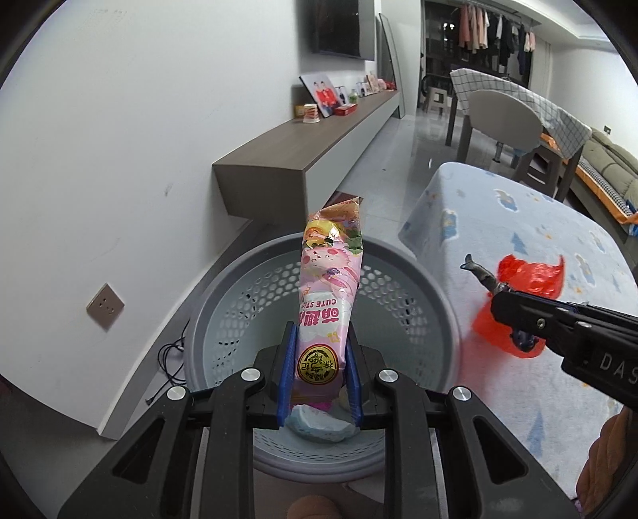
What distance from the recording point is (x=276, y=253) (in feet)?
0.957

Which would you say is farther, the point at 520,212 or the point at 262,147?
the point at 262,147

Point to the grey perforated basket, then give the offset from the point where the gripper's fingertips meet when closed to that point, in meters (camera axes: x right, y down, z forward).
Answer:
[431, 296], offset (0.115, -0.005, 0.102)

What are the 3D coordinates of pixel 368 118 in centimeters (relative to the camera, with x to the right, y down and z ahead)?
(25.5, -77.9, 109.5)

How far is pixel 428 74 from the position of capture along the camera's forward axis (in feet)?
9.866

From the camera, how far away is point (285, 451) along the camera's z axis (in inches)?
6.94

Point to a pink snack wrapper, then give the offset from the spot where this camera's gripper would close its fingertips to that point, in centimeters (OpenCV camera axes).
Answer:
[329, 288], offset (0.5, -2.5, -1.0)

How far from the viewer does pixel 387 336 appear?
1.088ft

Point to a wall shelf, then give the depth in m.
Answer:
(303, 148), 0.699 m

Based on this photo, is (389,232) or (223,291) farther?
(389,232)

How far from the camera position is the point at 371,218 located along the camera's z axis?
3.499 ft

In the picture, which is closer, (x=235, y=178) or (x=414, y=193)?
(x=235, y=178)

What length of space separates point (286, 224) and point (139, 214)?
43.5cm

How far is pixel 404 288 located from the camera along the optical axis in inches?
10.71

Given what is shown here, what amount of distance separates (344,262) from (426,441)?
0.326ft

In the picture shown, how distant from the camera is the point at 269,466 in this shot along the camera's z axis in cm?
13.0

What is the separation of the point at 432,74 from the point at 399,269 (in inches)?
187.99

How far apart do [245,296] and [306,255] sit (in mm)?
175

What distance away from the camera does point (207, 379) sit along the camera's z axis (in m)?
0.196

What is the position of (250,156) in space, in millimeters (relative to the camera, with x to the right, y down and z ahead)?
(-212, -339, 676)
